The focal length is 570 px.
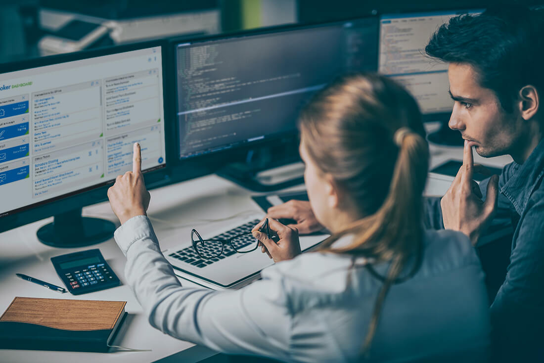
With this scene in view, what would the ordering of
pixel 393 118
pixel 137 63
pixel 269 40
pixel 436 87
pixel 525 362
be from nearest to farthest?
1. pixel 393 118
2. pixel 525 362
3. pixel 137 63
4. pixel 269 40
5. pixel 436 87

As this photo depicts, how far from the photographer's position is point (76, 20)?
262 centimetres

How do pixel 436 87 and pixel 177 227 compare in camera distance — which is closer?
pixel 177 227

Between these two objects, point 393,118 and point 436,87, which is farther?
point 436,87

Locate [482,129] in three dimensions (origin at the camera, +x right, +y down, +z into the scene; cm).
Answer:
(49, -12, 132)

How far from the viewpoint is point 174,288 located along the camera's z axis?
95 centimetres

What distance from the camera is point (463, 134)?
1383 millimetres

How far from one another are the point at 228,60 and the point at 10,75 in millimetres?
589

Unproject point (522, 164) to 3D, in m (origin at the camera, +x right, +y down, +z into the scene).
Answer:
(0.56, -0.04, 1.26)

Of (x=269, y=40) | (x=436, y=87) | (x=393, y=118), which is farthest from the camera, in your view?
(x=436, y=87)

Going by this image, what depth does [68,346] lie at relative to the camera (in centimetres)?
99

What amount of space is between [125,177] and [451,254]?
2.11 ft

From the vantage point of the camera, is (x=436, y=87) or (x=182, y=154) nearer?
(x=182, y=154)

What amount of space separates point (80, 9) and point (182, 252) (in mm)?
1901

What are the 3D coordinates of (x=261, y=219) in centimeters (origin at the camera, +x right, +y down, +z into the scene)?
(-3, 10, 146)

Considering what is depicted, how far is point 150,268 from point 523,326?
2.32 feet

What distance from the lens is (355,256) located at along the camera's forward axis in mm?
774

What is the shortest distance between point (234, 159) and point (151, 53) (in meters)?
0.60

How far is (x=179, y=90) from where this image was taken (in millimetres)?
1472

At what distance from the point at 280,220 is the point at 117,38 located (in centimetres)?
143

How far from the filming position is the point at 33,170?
1.23 metres

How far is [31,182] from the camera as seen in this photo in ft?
4.07

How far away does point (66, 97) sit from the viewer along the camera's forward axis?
1.23 m
